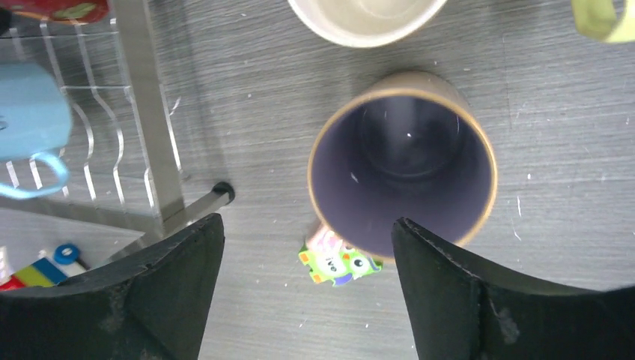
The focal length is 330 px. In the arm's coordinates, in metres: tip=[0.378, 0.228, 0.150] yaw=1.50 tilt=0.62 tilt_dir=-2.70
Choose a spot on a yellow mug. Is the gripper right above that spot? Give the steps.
Yellow mug: pixel (598, 24)
Spot straight below the gripper: (319, 208)
Error right in the picture ≈ 0.112 m
Error up in the picture ≈ 0.085 m
Picture right, in the arm's axes = (cos(yaw), sin(yaw)) = (cos(1.50), sin(1.50)) = (0.071, 0.997)
Picture up, in the arm's axes = (-sin(yaw), cos(yaw)) = (-0.997, 0.071)
Move = error right · picture right + error up · picture up = 0.112 · (0.071, 0.997) + 0.085 · (-0.997, 0.071) = (-0.077, 0.118) m
Goal = tip + move = (0.378, 0.228) + (-0.077, 0.118) = (0.301, 0.346) m
Length of the move = √((-0.077)² + 0.118²) = 0.141 m
Lined up (within 0.02 m)? 0.141 ≥ 0.02, so no
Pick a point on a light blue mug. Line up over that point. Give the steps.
Light blue mug: pixel (36, 118)
Spot straight below the gripper: (319, 208)
Error right in the picture ≈ -0.257 m
Error up in the picture ≈ 0.028 m
Picture right, in the arm's axes = (cos(yaw), sin(yaw)) = (cos(1.50), sin(1.50)) = (0.071, 0.997)
Picture up, in the arm's axes = (-sin(yaw), cos(yaw)) = (-0.997, 0.071)
Move = error right · picture right + error up · picture up = -0.257 · (0.071, 0.997) + 0.028 · (-0.997, 0.071) = (-0.046, -0.254) m
Goal = tip + move = (0.378, 0.228) + (-0.046, -0.254) = (0.332, -0.026) m
Length of the move = √((-0.046)² + (-0.254)²) = 0.258 m
Lined up already (within 0.02 m)? 0.258 ≥ 0.02, so no
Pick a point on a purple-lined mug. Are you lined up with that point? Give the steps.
Purple-lined mug: pixel (402, 163)
Spot straight below the gripper: (319, 208)
Error right in the picture ≈ 0.032 m
Error up in the picture ≈ -0.005 m (measured parallel to the ground, though from here the point appears above the landing spot)
Picture right, in the arm's axes = (cos(yaw), sin(yaw)) = (cos(1.50), sin(1.50)) = (0.071, 0.997)
Picture up, in the arm's axes = (-sin(yaw), cos(yaw)) = (-0.997, 0.071)
Move = error right · picture right + error up · picture up = 0.032 · (0.071, 0.997) + (-0.005) · (-0.997, 0.071) = (0.007, 0.032) m
Goal = tip + move = (0.378, 0.228) + (0.007, 0.032) = (0.385, 0.260) m
Length of the move = √(0.007² + 0.032²) = 0.033 m
Lined up (within 0.02 m)? 0.033 ≥ 0.02, so no
